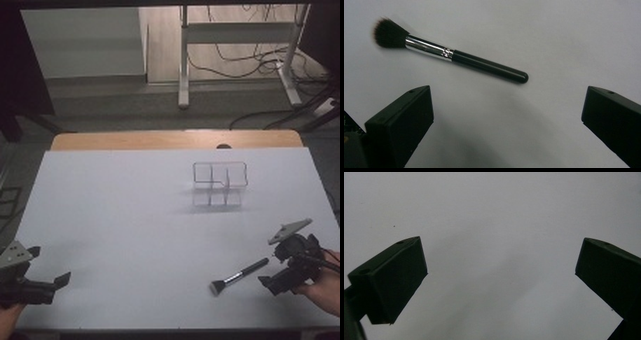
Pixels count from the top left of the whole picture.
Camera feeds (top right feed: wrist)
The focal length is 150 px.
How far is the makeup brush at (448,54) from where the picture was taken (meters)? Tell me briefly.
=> Along the camera's viewing axis, the makeup brush at (448,54) is 0.141 meters out.
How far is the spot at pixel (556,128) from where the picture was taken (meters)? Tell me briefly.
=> Along the camera's viewing axis, the spot at pixel (556,128) is 0.148 meters out.
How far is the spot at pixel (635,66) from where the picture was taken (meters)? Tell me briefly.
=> Along the camera's viewing axis, the spot at pixel (635,66) is 0.159 meters out.
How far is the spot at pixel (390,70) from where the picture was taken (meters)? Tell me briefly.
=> Along the camera's viewing axis, the spot at pixel (390,70) is 0.149 meters out.
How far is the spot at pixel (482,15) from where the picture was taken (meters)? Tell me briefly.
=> Along the camera's viewing axis, the spot at pixel (482,15) is 0.159 meters out.
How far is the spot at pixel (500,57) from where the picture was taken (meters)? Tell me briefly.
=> Along the camera's viewing axis, the spot at pixel (500,57) is 0.154 meters out.
